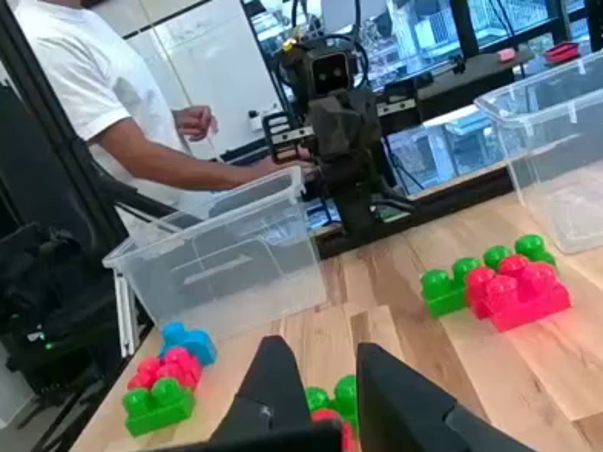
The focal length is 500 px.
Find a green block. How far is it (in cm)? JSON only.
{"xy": [161, 406], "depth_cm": 47.8}
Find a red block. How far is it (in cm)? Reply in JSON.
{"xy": [516, 296], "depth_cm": 41.3}
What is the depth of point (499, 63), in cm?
102.1
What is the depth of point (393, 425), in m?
0.08
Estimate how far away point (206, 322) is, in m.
0.62
